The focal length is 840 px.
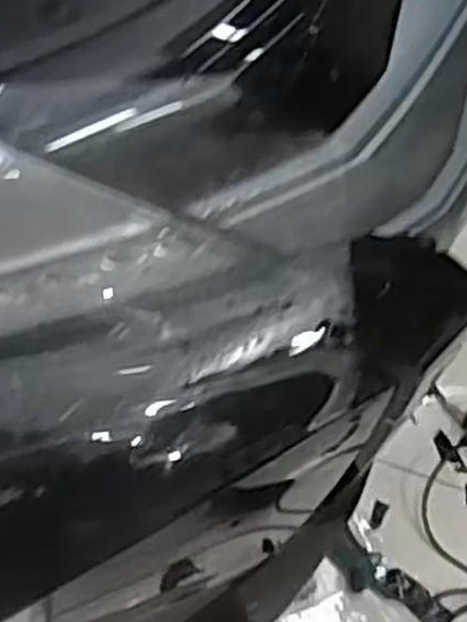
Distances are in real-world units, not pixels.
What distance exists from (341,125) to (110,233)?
144 millimetres

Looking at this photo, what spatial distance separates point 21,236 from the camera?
0.37 metres

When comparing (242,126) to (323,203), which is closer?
(242,126)

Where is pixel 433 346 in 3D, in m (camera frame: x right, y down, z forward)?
(0.128, 0.021, 0.564)

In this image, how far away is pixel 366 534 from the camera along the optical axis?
50.13 inches

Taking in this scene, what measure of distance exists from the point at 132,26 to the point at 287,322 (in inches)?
6.81

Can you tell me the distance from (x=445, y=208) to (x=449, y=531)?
89.0 cm

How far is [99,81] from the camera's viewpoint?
1.213ft

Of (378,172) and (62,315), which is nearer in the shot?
(62,315)

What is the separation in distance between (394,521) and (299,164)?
1.00 metres

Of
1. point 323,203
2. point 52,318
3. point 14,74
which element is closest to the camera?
point 14,74

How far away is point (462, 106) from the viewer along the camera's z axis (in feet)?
1.80

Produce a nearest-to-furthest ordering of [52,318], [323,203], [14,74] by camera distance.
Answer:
[14,74] → [52,318] → [323,203]

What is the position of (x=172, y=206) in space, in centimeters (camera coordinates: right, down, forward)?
(-3.0, -5.1, 40.6)

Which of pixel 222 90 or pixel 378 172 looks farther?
pixel 378 172

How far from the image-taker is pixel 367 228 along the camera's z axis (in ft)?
1.61

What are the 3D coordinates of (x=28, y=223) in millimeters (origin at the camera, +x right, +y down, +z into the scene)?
(-92, -39, 369)

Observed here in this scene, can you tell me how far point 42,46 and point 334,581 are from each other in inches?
41.49

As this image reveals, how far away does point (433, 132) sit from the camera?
52.5 cm

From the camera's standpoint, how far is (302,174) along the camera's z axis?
0.44 meters

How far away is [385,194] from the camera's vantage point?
498 millimetres

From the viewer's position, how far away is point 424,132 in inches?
20.40

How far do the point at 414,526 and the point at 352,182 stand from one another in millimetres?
967
